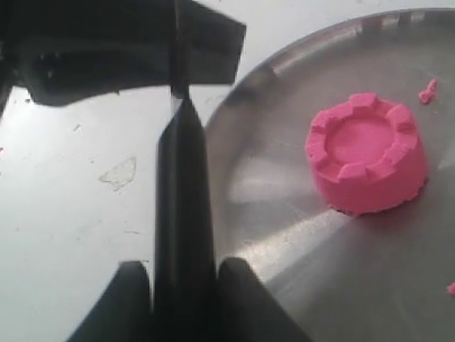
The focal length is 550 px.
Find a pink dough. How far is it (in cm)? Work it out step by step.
Location: (366, 154)
Edges: (347, 99), (384, 210)
Span in the image = √((384 − 347)² + (210 − 99)²) = 117 px
Real span ≈ 7.3 cm
Depth = focal length × real span ÷ span in the image = 550 × 7.3 ÷ 117 = 34.3 cm
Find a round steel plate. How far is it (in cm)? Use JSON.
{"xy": [445, 338], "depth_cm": 28.3}
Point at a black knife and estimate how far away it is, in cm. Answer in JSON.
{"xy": [183, 168], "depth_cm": 11.9}
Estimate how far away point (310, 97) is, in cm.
40.3
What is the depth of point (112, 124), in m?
0.47
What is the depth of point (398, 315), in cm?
29.7
